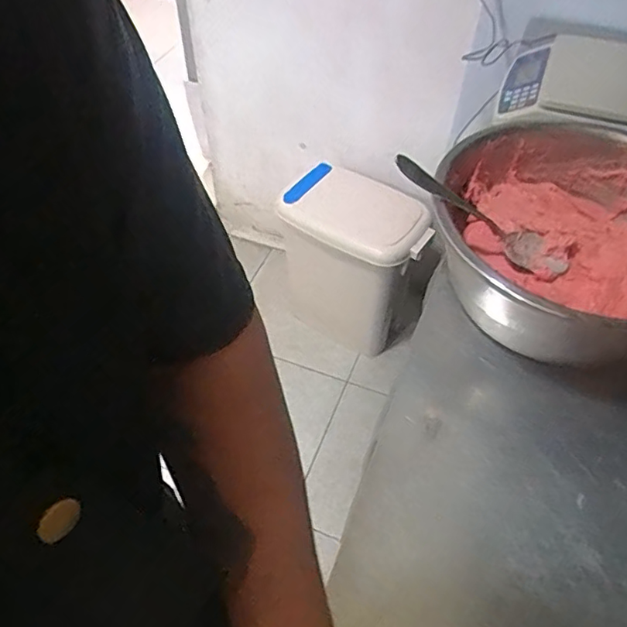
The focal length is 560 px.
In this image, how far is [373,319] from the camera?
1381mm

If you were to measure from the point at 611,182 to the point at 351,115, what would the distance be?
818mm

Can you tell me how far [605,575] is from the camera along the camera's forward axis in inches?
17.14

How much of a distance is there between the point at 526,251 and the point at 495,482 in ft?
0.75

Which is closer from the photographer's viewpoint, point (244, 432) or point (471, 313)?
point (244, 432)

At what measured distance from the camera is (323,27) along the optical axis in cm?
124.7

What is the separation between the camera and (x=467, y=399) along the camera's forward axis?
54.2 centimetres

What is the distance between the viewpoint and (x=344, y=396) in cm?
145.0

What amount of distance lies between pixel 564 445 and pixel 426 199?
0.81 m

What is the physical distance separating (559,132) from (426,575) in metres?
0.50

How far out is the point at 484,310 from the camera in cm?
53.0

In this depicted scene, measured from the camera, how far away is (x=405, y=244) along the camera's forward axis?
1248 mm

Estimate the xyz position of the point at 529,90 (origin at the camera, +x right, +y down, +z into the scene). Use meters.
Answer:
(0.309, -0.318, 0.798)

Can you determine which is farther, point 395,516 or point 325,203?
point 325,203

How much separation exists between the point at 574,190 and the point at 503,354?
0.23m

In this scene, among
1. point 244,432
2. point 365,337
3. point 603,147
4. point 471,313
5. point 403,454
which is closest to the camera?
point 244,432

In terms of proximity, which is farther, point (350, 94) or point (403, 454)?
point (350, 94)

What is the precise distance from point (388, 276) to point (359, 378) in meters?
0.32

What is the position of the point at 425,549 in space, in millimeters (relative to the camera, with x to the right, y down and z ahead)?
(89, 187, 443)

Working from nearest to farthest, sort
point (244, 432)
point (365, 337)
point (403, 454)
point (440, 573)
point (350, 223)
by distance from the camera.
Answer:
point (244, 432), point (440, 573), point (403, 454), point (350, 223), point (365, 337)

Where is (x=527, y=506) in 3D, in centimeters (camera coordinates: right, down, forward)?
(17.9, 16.2, 46.7)

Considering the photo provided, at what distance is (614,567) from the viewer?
17.30 inches

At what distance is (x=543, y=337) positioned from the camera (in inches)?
19.53
